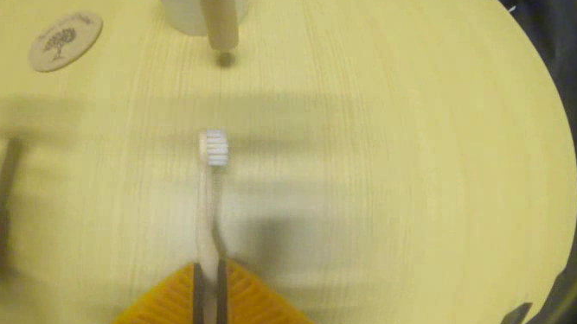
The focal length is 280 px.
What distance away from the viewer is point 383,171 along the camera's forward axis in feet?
0.649

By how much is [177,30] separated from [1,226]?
0.849 ft

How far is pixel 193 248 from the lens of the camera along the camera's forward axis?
0.160 meters

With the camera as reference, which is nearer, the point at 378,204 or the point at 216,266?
the point at 216,266

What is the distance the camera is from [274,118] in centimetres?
19.6

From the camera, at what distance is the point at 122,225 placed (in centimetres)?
15.7

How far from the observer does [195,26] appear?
0.650 ft

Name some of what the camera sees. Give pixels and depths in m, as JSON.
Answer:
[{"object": "wooden peg handle", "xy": [219, 4], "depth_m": 0.134}, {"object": "coaster", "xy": [65, 41], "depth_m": 0.190}]

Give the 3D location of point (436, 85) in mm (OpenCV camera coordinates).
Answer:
(150, -79, 235)

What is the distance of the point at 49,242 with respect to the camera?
0.461 ft

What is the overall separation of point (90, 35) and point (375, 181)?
295 mm

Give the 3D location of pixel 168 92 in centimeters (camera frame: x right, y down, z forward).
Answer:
(-8.9, -6.1, 19.0)

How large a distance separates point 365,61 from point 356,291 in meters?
0.207

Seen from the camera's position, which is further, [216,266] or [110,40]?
[110,40]

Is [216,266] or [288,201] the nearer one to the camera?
[216,266]

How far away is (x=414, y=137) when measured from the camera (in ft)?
0.694

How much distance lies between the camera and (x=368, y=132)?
8.08 inches

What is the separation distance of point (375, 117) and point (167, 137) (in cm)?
15.9
